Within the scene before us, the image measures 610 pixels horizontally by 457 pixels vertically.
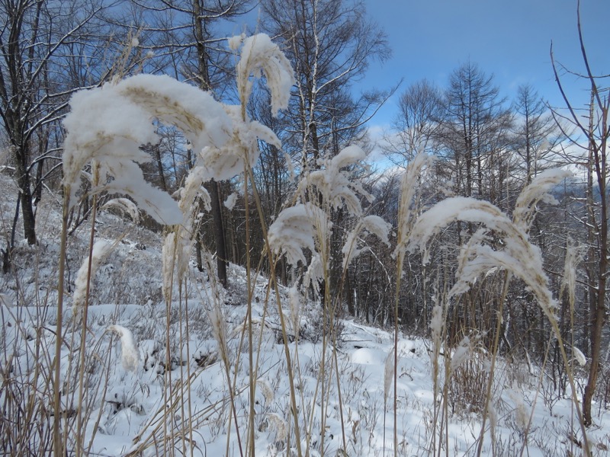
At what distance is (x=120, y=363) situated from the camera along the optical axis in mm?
3205

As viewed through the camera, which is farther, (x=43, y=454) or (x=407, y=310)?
(x=407, y=310)

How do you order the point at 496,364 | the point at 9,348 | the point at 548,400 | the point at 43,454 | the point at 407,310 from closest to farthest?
the point at 43,454 → the point at 9,348 → the point at 548,400 → the point at 496,364 → the point at 407,310

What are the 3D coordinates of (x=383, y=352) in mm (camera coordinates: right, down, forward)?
(1195, 1895, 5238)

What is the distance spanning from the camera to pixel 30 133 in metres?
6.64

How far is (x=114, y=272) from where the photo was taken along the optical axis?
865cm

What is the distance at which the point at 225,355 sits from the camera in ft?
3.68

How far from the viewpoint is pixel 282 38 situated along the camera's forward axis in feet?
26.8

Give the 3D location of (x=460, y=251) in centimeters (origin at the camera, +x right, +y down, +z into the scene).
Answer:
(49, 7, 108)

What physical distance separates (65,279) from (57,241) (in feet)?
10.2

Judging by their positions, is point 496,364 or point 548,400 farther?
point 496,364

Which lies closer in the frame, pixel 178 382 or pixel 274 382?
pixel 178 382

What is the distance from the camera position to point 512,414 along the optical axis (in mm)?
3107

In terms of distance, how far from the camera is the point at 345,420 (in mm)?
2805

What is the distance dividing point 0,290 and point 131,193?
223 inches

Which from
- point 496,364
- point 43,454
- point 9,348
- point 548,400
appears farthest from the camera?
point 496,364

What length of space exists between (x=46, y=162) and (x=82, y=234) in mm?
3148

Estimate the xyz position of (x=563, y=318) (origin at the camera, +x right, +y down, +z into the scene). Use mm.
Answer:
(4874, 1701, 6449)

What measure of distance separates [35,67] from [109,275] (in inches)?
231

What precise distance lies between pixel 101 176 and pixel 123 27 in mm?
8219

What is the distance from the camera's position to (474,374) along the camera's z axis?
11.5 feet

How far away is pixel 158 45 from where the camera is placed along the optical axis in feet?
24.4

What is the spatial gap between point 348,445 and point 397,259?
1994 mm
